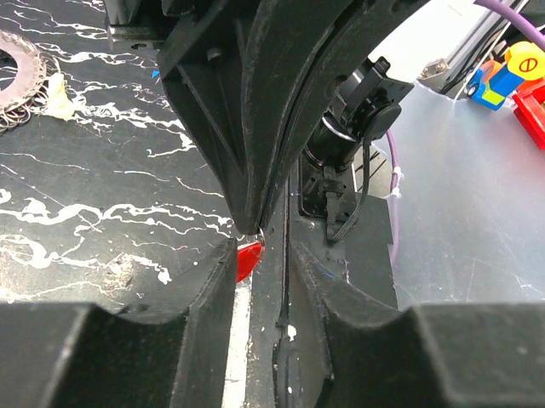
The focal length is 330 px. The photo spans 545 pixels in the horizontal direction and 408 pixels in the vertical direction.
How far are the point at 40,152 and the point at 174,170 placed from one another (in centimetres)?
12.9

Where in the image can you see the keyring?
(18,72)

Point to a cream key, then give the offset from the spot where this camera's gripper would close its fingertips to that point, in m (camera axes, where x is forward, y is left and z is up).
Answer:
[55, 89], offset (0.179, 0.208, 0.135)

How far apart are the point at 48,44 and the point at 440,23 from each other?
16.99 inches

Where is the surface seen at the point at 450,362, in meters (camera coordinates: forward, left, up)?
(0.030, -0.017, -0.014)

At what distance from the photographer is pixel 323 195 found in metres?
0.388

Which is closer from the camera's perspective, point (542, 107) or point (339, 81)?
point (339, 81)

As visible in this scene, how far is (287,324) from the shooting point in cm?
30.7

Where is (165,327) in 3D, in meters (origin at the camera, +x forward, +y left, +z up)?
(0.043, 0.013, -0.016)

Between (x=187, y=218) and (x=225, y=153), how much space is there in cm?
19.6

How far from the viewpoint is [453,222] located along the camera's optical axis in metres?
0.436

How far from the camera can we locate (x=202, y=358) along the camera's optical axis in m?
0.067

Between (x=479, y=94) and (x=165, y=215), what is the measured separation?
0.604 m

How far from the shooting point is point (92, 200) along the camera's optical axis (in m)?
0.311

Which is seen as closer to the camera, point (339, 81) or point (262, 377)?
point (339, 81)

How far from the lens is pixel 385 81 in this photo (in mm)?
286

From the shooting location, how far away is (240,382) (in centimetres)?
26.6

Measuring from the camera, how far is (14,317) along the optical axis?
33mm

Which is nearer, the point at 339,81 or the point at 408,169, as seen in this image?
the point at 339,81
